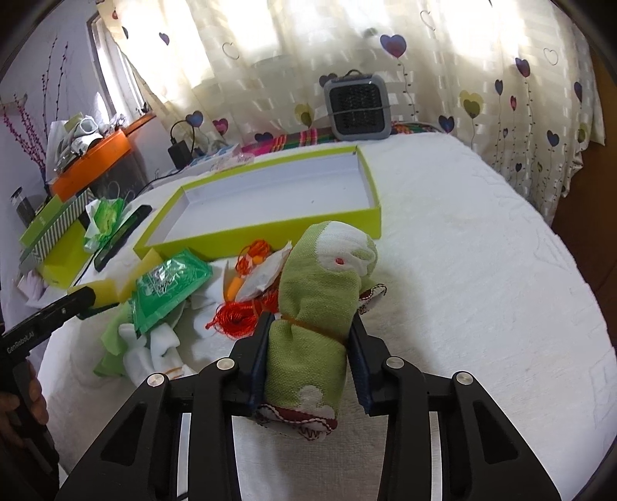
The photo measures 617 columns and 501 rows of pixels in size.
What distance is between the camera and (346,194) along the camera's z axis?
0.260 metres

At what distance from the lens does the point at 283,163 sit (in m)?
0.304

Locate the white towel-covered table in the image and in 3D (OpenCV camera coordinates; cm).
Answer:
[482,269], at (14.3, 0.9, 15.5)

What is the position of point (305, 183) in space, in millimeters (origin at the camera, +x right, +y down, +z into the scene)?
(-1, -98, 298)

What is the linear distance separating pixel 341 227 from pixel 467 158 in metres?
0.315

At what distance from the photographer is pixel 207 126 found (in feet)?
1.652

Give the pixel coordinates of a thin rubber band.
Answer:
(314, 328)

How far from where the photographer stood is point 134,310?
152 millimetres

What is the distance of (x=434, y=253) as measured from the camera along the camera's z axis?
179mm

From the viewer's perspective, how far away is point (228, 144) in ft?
1.866

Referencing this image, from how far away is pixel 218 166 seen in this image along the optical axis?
0.409m

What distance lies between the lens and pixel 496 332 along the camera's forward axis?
117mm

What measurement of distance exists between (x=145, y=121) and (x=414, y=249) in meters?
0.775

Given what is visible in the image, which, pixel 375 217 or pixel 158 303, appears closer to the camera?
pixel 158 303

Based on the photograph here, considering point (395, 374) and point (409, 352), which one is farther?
point (409, 352)

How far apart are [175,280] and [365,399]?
15.7 centimetres

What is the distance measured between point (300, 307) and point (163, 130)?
2.322ft

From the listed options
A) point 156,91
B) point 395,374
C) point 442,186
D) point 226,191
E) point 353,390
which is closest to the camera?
point 395,374

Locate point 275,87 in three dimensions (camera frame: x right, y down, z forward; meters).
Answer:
(-0.075, -0.404, 0.450)
